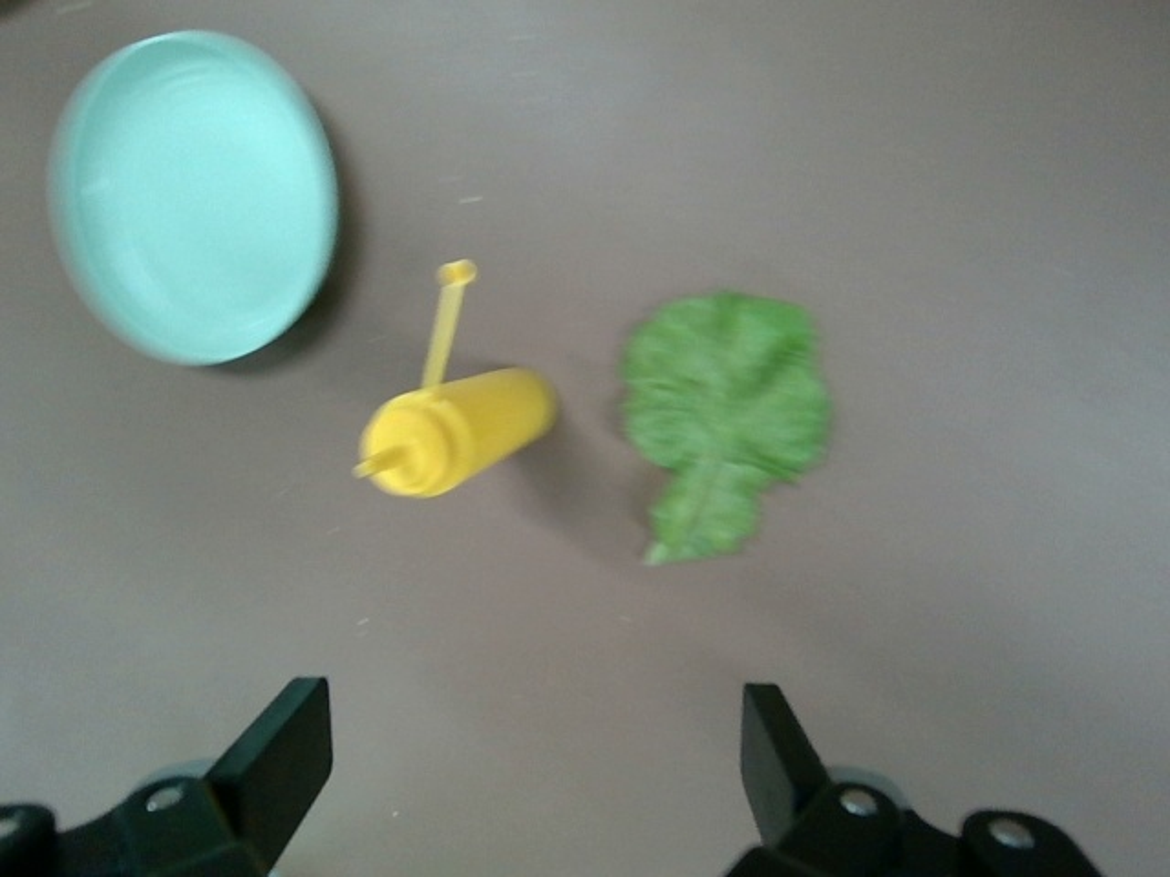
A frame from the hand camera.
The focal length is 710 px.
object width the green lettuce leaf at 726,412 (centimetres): 11.1
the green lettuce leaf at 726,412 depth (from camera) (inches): 16.1
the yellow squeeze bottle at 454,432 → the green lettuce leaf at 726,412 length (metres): 0.171
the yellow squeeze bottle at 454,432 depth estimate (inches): 12.2
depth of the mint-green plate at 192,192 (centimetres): 46.7
